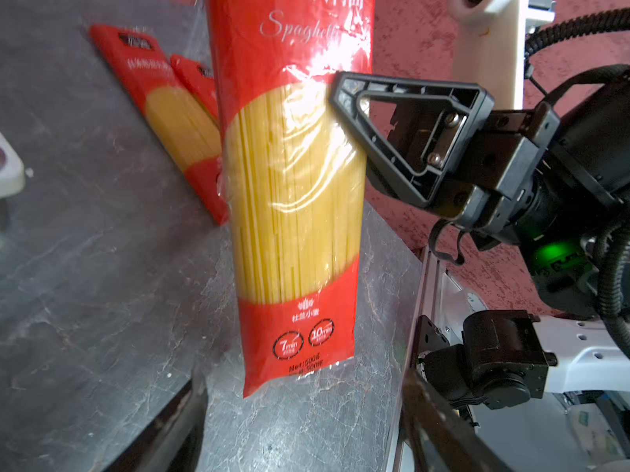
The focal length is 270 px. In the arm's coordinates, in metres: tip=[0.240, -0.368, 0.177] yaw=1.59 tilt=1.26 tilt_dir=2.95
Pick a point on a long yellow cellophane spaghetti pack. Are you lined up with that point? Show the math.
Long yellow cellophane spaghetti pack: at (282, 45)
Going straight down, the gripper lands at: (177, 441)
Gap right in the picture ≈ -0.045 m, after correcting for the viewing angle (in raw pixels, the point is right of the landing spot)
Gap up in the picture ≈ 0.115 m
Picture right, in the arm's axes = (cos(yaw), sin(yaw)) = (cos(1.59), sin(1.59)) = (-0.019, 1.000)
Picture up, in the arm's axes = (-sin(yaw), cos(yaw)) = (-1.000, -0.019)
Move = gap right * picture right + gap up * picture up = -0.045 * (-0.019, 1.000) + 0.115 * (-1.000, -0.019) = (-0.114, -0.047) m
New position = tip + move = (0.240, -0.368) + (-0.114, -0.047) = (0.126, -0.415) m
Distance to move = sqrt((-0.114)^2 + (-0.047)^2) = 0.123 m
Lined up (within 0.02 m)? 0.123 >= 0.02, so no
